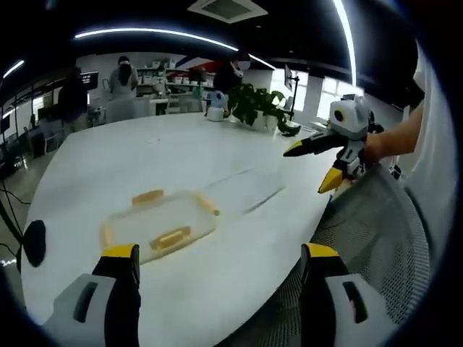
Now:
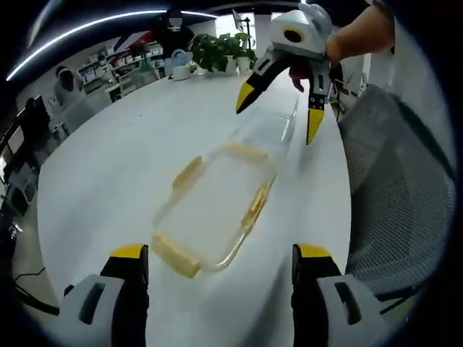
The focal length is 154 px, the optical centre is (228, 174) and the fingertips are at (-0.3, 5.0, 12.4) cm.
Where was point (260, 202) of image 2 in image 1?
[175, 240]
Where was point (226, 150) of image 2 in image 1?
[190, 195]
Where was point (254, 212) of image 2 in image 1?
[164, 244]
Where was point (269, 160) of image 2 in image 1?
[217, 217]
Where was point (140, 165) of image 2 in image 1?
[130, 178]
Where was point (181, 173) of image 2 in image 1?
[142, 195]
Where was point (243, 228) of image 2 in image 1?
[153, 251]
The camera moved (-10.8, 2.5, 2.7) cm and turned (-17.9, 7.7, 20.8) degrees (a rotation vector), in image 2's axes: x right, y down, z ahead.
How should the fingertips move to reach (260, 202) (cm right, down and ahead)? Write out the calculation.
Same point in image 1: (175, 240)
Lens distortion: large, but it has little effect on this depth
With the camera's turn undone = (175, 240) rotated by (17.9, -7.7, -20.8) degrees = (175, 208)
Parallax in x = 175 - 260 = -85 px
Pixels from centre = 175 - 228 = -53 px
Depth = (focal length * move right - pixels from centre * move ahead) / parallax = (154 * (-10.8) - (-53) * 2.7) / (-85) = (-1663.2 - (-143.1)) / (-85) = -1520.1 / (-85) = 17.9 cm
Right of the camera = (x - centre x) * depth / focal length = (260 - 228) * 17.9 / 154 = 3.7 cm
Down from the camera = (y - centre y) * depth / focal length = (202 - 174) * 17.9 / 154 = 3.3 cm
From the fingertips = (right, down, depth) - fingertips = (3.7, 3.3, 17.9) - (-0.3, 5.0, 12.4) = (4.0, -1.7, 5.5) cm
Between the fingers? no
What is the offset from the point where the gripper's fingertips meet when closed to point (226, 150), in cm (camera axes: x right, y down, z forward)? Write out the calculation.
Same point in image 1: (190, 195)
Lens distortion: small
With the camera's turn undone = (190, 195) rotated by (17.9, -7.7, -20.8) degrees = (169, 164)
Parallax in x = 169 - 226 = -57 px
Pixels from centre = 169 - 228 = -59 px
Depth = (focal length * move right - pixels from centre * move ahead) / parallax = (154 * (-10.8) - (-59) * 2.7) / (-57) = (-1663.2 - (-159.3)) / (-57) = -1503.9 / (-57) = 26.4 cm
Right of the camera: about -0.3 cm
Down from the camera: about -4.3 cm
From the fingertips = (right, down, depth) - fingertips = (-0.3, -4.3, 26.4) - (-0.3, 5.0, 12.4) = (0.0, -9.3, 14.0) cm
Between the fingers? no
